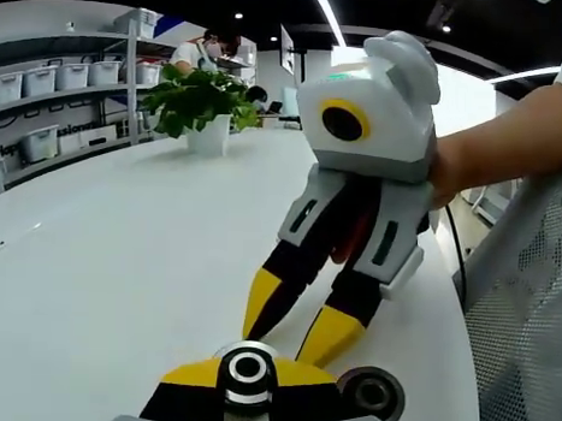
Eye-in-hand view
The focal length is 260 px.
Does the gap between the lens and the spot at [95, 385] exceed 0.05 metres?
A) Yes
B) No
A
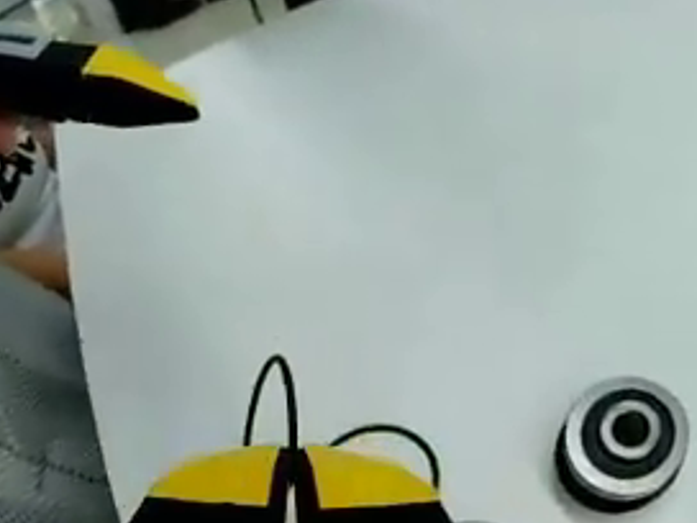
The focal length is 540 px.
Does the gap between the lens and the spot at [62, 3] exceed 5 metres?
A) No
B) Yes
A
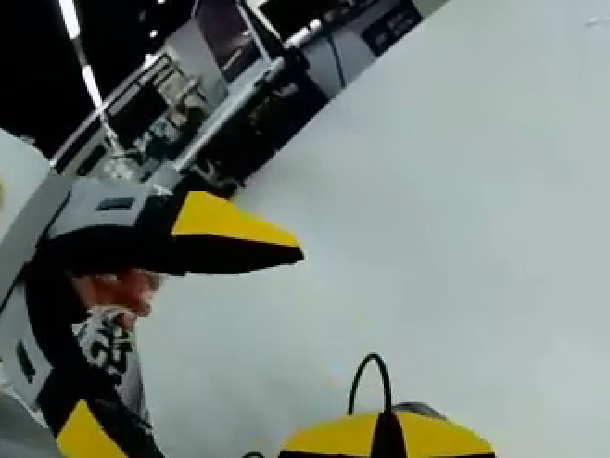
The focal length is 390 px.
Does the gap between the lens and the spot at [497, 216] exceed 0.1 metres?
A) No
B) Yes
B
